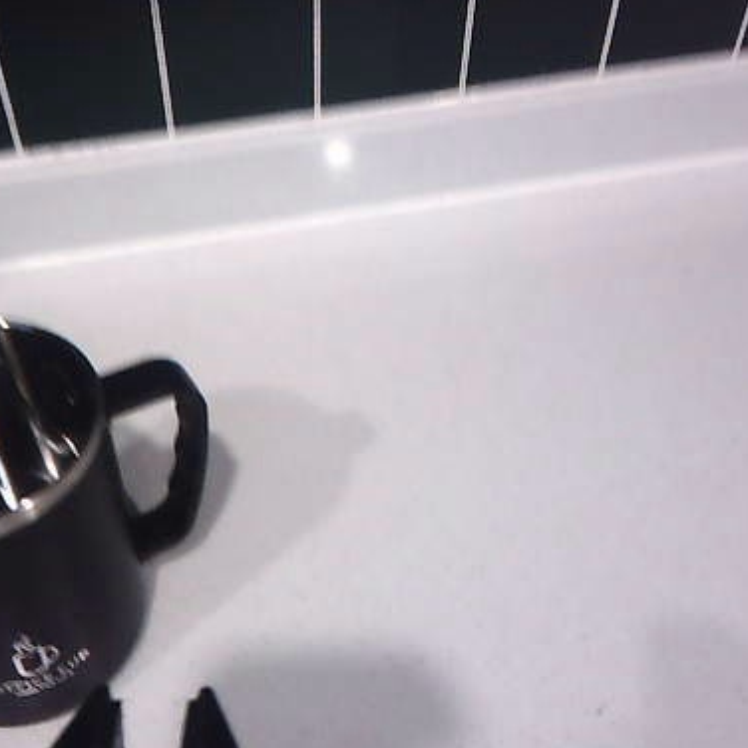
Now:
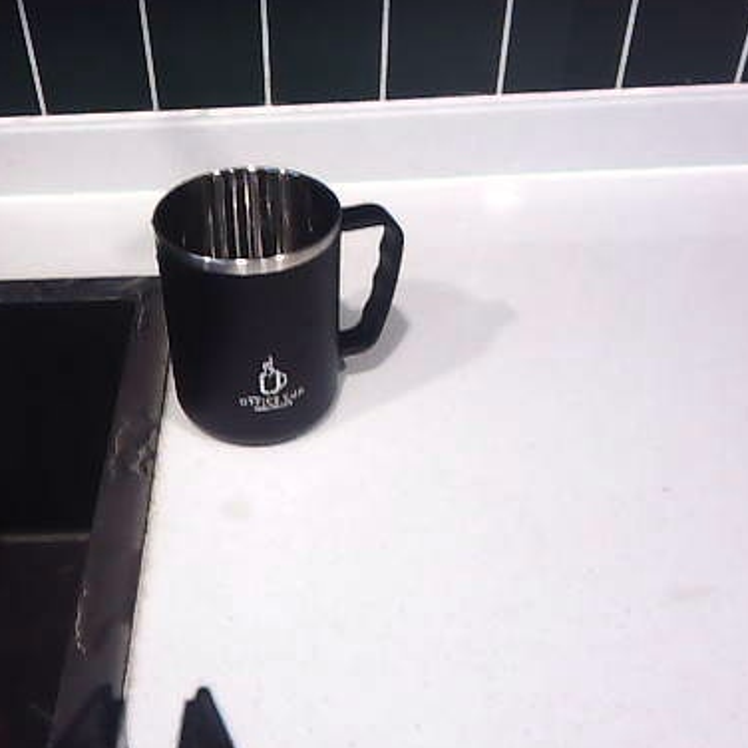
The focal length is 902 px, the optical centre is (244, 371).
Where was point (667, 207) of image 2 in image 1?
[536, 241]
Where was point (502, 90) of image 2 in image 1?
[321, 108]
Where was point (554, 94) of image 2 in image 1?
[385, 109]
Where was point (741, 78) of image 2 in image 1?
[604, 69]
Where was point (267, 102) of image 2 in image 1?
[17, 145]
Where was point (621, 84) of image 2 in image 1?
[465, 90]
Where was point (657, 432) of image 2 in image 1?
[578, 610]
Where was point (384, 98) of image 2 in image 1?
[173, 132]
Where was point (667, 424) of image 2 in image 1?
[589, 595]
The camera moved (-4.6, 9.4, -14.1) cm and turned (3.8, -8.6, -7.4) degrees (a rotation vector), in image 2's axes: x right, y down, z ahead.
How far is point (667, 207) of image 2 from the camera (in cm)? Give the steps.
Match in image 1: (536, 241)
Lens distortion: small
Corrected for the turn = (536, 241) rotated by (-3.8, 8.6, 7.4) degrees = (703, 345)
Disparity in y = 345 - 207 = 138 px
Pixels from centre = 345 - 371 = -26 px
Depth = (focal length * move down - pixels from centre * move ahead) / disparity = (902 * 9.4 - (-26) * (-14.1)) / 138 = (8478.8 - 366.6) / 138 = 8112.2 / 138 = 58.8 cm
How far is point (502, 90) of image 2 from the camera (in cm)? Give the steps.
Match in image 1: (321, 108)
Lens distortion: small
Corrected for the turn = (321, 108) rotated by (-3.8, 8.6, 7.4) degrees = (488, 186)
Disparity in y = 186 - 90 = 96 px
Pixels from centre = 186 - 371 = -185 px
Depth = (focal length * move down - pixels from centre * move ahead) / disparity = (902 * 9.4 - (-185) * (-14.1)) / 96 = (8478.8 - 2608.5) / 96 = 5870.3 / 96 = 61.1 cm
